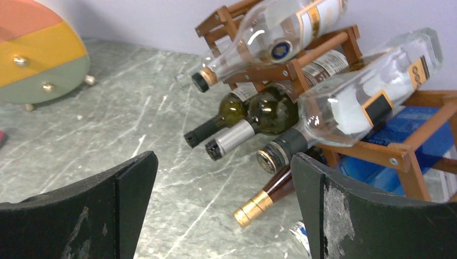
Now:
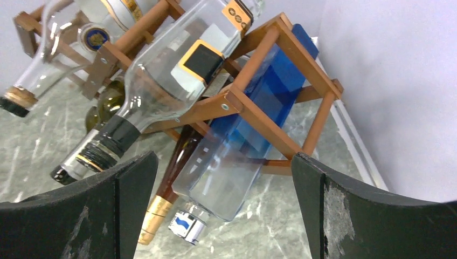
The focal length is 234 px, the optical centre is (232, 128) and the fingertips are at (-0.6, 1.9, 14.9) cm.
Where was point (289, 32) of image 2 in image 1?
out of view
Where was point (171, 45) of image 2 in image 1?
[361, 88]
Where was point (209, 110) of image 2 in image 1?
[369, 154]
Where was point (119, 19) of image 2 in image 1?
[302, 38]
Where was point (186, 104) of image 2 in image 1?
[351, 140]
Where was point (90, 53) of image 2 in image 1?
[270, 59]
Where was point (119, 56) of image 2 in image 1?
[299, 75]
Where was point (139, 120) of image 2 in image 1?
[310, 139]
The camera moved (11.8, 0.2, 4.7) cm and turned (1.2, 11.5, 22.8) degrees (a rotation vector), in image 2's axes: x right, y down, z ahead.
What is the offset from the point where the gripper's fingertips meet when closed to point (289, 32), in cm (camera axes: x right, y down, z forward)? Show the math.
Match in image 1: out of view, so can't triangulate
Depth by eye ≈ 25.3 cm
Right of the camera = (x - centre x) × depth / focal length = (289 - 232) × 25.3 / 234 = 6.2 cm
Down from the camera = (y - centre y) × depth / focal length = (32 - 128) × 25.3 / 234 = -10.4 cm
Offset = (right, down, depth) - fingertips = (6.2, -10.4, 25.3) - (-0.6, 1.9, 14.9) = (6.8, -12.3, 10.4) cm
If I closed now, would that point be between the fingertips? no
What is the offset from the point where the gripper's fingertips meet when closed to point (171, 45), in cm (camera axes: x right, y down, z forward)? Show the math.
Match in image 1: (361, 88)
Lens distortion: small
With the camera's turn undone = (361, 88) rotated by (-1.2, -11.5, -22.8) degrees = (284, 61)
Shift in x = 284 - 171 = 113 px
Pixels from centre = 284 - 232 = 52 px
Depth = (focal length × move right - pixels from centre × move ahead) / shift = (234 × 11.8 - 52 × 4.7) / 113 = (2761.2 - 244.4) / 113 = 2516.8 / 113 = 22.3 cm
Right of the camera = (x - centre x) × depth / focal length = (171 - 232) × 22.3 / 234 = -5.8 cm
Down from the camera = (y - centre y) × depth / focal length = (45 - 128) × 22.3 / 234 = -7.9 cm
Offset = (right, down, depth) - fingertips = (-5.8, -7.9, 22.3) - (-0.6, 1.9, 14.9) = (-5.2, -9.8, 7.4) cm
If I closed now, would that point be between the fingertips? no
